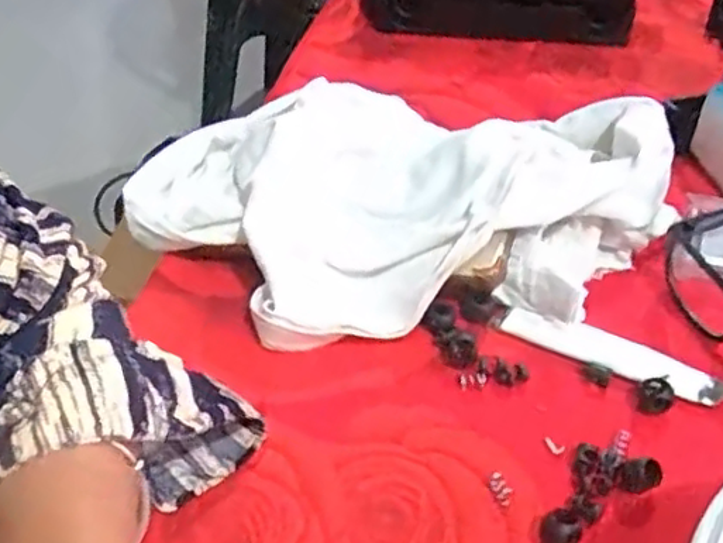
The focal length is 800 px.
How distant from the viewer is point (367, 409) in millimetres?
347

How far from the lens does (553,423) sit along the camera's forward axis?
1.118 ft

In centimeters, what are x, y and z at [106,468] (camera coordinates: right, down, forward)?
(-8.1, 6.3, 26.6)

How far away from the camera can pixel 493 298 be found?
0.39 meters

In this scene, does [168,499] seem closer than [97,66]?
Yes

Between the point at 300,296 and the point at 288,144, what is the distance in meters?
0.10

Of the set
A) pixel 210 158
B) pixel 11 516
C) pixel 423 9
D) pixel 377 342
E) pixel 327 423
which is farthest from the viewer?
pixel 423 9

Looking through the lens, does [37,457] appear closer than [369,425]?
Yes

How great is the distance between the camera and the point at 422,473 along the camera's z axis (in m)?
0.33

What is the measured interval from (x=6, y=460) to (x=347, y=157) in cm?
22.8

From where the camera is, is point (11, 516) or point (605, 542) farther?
point (605, 542)

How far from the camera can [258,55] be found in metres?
1.16

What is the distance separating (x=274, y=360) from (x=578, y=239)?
169mm

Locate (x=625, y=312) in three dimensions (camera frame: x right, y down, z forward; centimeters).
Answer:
(13.6, 2.1, 40.7)

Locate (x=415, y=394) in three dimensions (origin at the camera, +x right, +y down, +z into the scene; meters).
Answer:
(0.024, 0.054, 0.355)

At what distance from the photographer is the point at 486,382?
1.172ft

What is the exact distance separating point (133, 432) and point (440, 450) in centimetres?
12.2

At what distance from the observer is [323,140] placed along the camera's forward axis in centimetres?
44.0

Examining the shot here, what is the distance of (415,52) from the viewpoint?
0.61 m

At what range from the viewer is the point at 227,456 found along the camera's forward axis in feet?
1.07

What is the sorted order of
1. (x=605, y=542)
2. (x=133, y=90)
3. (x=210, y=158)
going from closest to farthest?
(x=605, y=542) < (x=210, y=158) < (x=133, y=90)

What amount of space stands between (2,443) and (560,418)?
0.21 m

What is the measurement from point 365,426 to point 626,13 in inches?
16.03
